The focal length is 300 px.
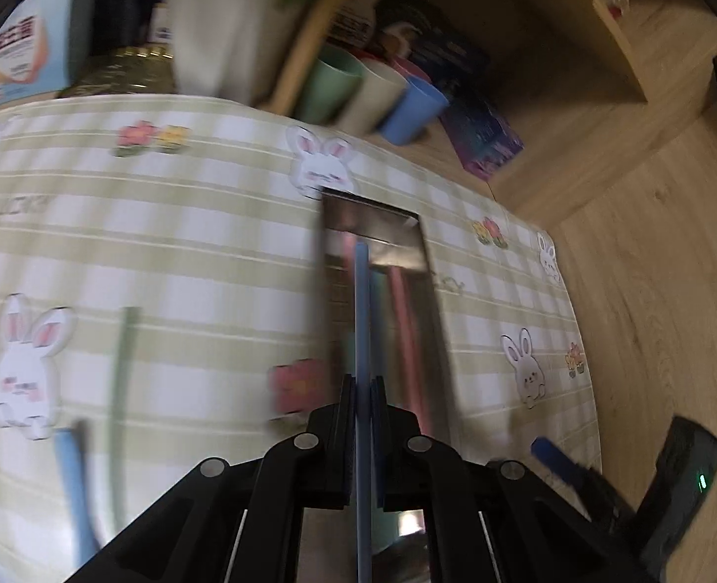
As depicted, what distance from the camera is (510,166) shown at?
49.1cm

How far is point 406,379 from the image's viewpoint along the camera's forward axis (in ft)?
0.761

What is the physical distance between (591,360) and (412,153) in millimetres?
477

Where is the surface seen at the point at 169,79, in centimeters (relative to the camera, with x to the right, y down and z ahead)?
(-27.1, -30.8, 29.3)

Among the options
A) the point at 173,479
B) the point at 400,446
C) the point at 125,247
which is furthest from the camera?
the point at 125,247

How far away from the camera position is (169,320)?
16.9 cm

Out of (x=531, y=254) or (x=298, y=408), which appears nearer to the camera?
(x=298, y=408)

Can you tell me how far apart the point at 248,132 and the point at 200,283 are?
6.74 inches

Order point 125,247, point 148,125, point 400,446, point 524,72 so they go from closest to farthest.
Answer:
point 400,446 < point 125,247 < point 148,125 < point 524,72

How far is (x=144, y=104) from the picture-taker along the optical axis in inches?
8.83

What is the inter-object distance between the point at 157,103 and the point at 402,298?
0.338m

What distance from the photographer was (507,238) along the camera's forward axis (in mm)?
431

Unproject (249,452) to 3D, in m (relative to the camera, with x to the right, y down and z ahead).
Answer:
(-0.067, 0.097, 0.158)

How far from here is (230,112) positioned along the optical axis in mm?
260

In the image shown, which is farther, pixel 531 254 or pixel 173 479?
pixel 531 254

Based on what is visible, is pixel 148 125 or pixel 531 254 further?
pixel 531 254

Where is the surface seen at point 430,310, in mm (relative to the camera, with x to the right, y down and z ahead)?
(55, 14, 229)

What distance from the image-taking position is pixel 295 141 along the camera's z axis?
28.6 cm

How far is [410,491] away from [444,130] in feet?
2.214

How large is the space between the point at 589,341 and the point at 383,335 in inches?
17.48

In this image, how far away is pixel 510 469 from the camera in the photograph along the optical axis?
0.059m

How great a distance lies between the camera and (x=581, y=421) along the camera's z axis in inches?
13.42

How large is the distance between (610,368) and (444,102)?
0.515 metres
